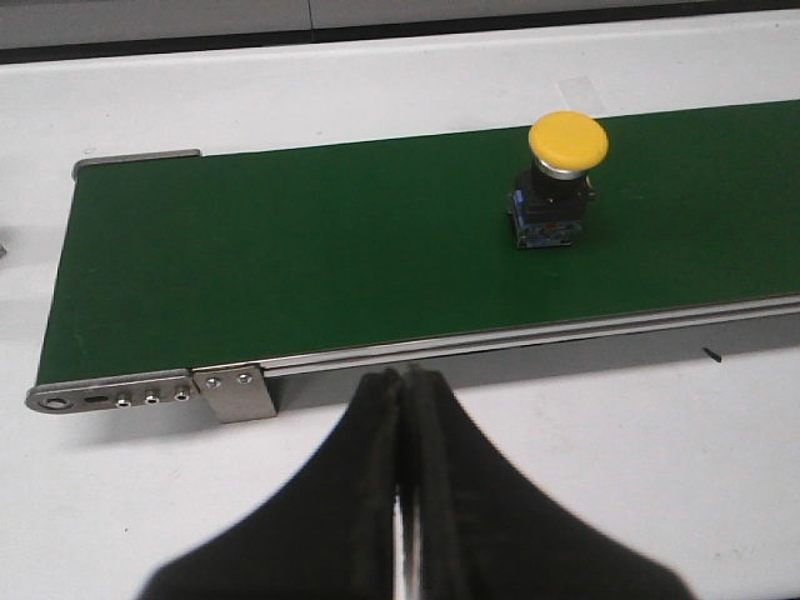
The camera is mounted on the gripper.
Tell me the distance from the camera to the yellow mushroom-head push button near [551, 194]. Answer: About 31.8 centimetres
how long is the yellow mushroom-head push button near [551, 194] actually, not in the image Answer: About 7.8 centimetres
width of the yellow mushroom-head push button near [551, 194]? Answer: About 4.0 centimetres
